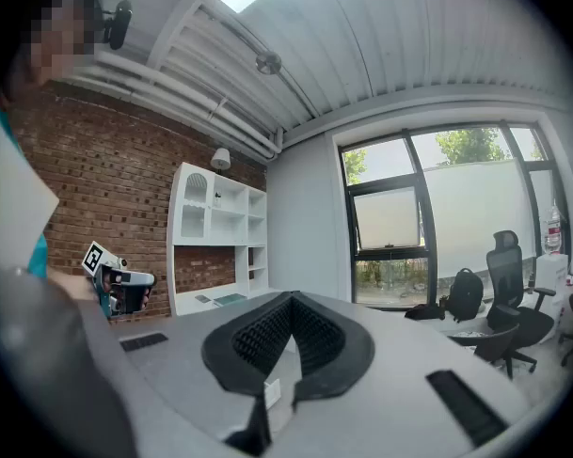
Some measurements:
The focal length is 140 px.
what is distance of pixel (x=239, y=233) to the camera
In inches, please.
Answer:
58.7 in
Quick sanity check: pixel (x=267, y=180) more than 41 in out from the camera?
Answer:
Yep
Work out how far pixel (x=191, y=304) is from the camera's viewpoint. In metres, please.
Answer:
0.987 m
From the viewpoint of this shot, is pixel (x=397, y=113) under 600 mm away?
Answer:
Nope
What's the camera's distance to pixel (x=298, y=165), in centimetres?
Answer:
186.0 cm
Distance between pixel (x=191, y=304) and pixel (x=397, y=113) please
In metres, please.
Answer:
2.856 m
